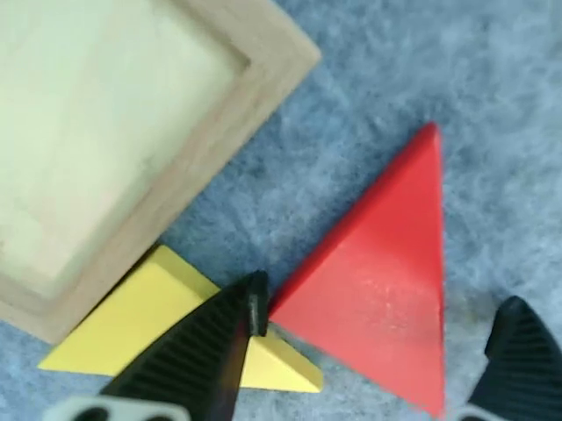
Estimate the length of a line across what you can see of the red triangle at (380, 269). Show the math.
Physical size ≈ 3.8 cm
Edges: (296, 269), (443, 269)
Apparent size = 443 − 296 = 147 px
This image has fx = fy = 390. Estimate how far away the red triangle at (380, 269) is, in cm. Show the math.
Depth = focal length × physical size ÷ apparent size = 390 × 3.8 ÷ 147 = 10.1 cm
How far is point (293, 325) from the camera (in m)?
0.110
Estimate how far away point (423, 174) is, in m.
0.087
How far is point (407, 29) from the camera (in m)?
0.081
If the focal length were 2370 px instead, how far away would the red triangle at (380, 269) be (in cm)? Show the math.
Depth = focal length × physical size ÷ apparent size = 2370 × 3.8 ÷ 147 = 61.3 cm
